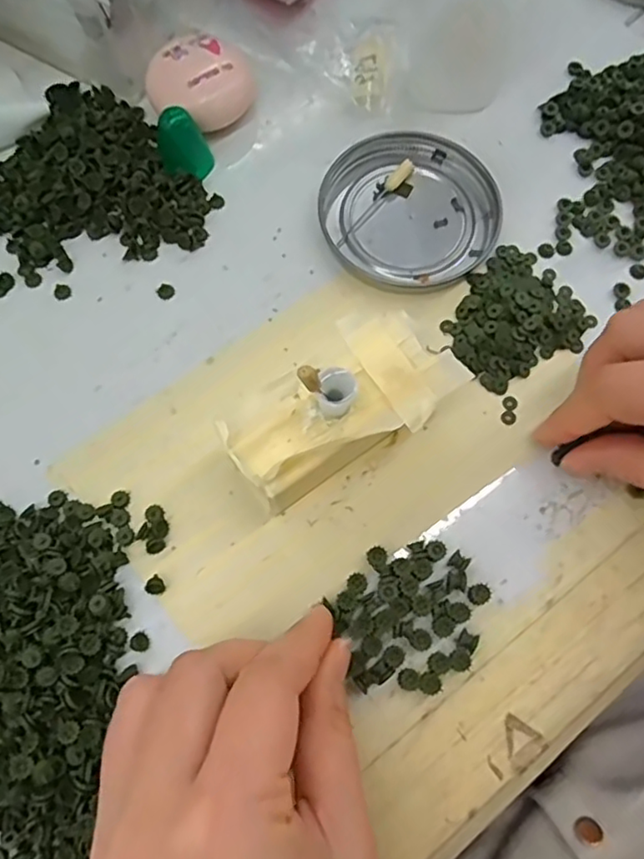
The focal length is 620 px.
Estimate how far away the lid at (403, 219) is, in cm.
27.9
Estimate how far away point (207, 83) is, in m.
0.277
